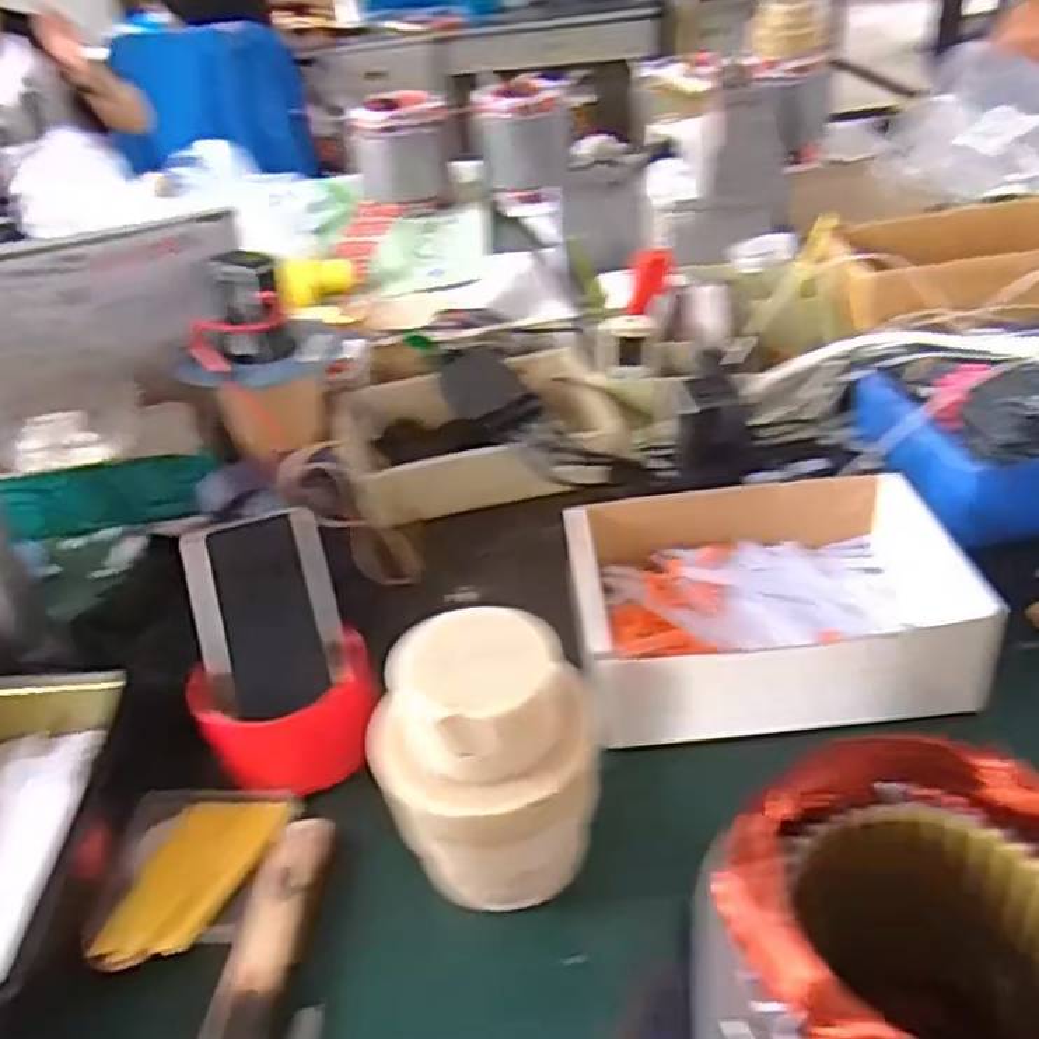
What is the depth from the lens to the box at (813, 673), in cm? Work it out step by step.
Edges: (579, 645), (1000, 597)
Physical size parallel to the image plane ≈ 29.0 cm
Apparent size = sqrt((1000 - 579)^2 + (645 - 597)^2) = 424 px
Focal length ≈ 930 px
Depth = focal length * physical size / apparent size = 930 * 29.0 / 424 = 63.6 cm
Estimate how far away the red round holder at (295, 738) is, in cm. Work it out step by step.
Edges: (200, 733), (378, 684)
Physical size parallel to the image plane ≈ 11.9 cm
Apparent size = sqrt((378 - 200)^2 + (733 - 684)^2) = 185 px
Depth = focal length * physical size / apparent size = 930 * 11.9 / 185 = 59.8 cm
